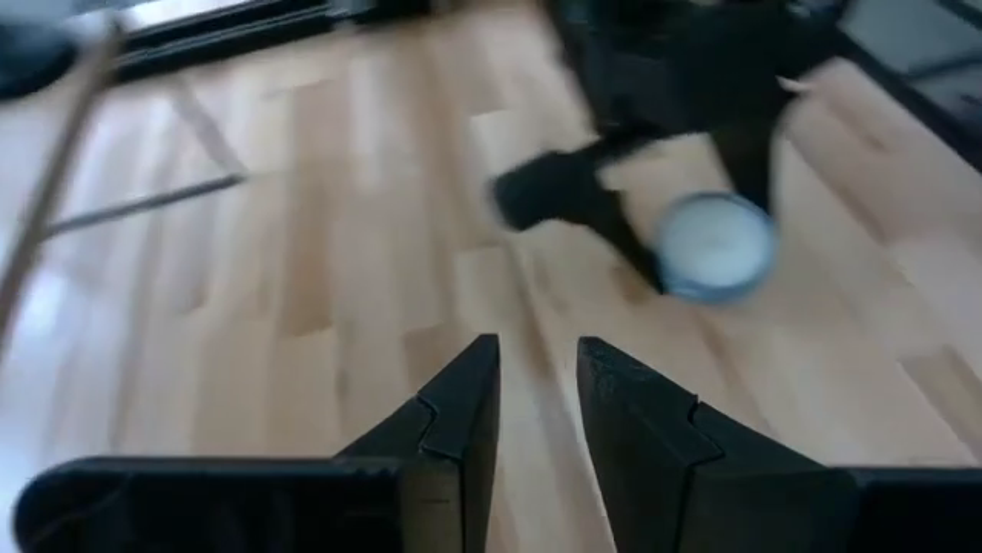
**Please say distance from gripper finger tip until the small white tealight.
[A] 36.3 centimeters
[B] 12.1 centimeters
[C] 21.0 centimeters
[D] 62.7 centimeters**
C

